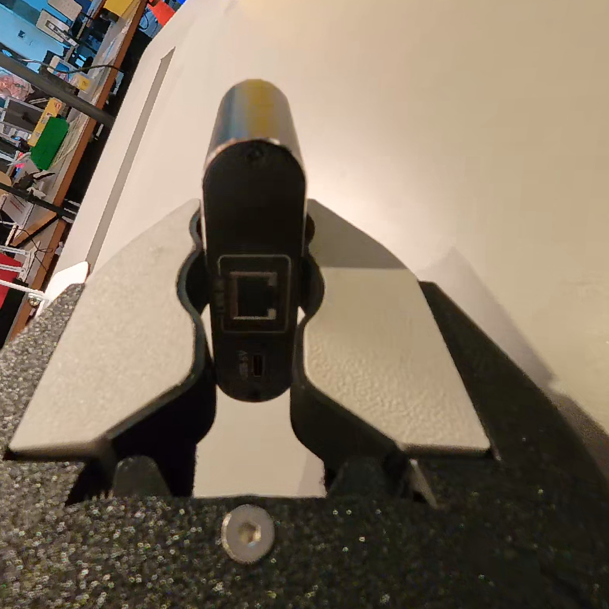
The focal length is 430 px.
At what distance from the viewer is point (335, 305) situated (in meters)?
0.089

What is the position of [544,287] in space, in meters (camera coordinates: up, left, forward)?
(0.007, -0.069, 0.138)

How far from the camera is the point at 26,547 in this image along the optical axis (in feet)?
0.163

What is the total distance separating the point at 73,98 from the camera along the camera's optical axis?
2.205 ft

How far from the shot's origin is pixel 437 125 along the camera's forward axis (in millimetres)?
183

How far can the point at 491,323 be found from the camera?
0.478 ft

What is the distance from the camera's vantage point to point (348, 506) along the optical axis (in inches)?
2.27

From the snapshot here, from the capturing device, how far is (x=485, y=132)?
0.543 ft

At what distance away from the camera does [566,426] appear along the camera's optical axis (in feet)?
0.244

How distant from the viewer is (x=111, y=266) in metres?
0.093

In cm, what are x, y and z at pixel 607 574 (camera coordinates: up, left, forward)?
(-3.0, -3.4, 6.0)
